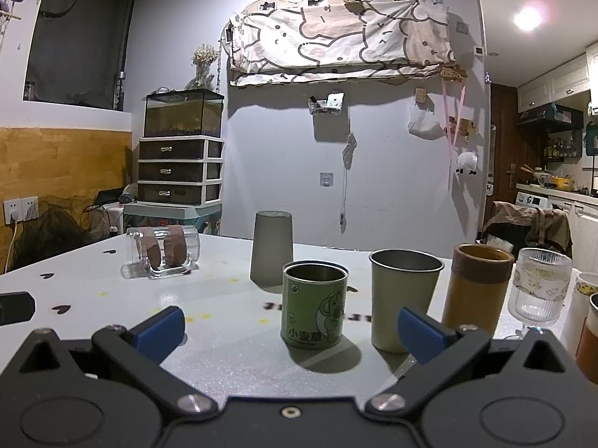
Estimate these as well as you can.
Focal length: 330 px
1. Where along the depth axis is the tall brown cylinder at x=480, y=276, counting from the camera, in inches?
11.9 inches.
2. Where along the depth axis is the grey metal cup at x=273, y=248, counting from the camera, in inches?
21.7 inches.
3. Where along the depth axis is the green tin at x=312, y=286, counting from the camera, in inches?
13.5 inches.
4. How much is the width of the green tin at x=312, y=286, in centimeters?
6.9 centimeters.
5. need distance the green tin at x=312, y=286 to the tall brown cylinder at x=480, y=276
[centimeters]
17.9 centimeters.
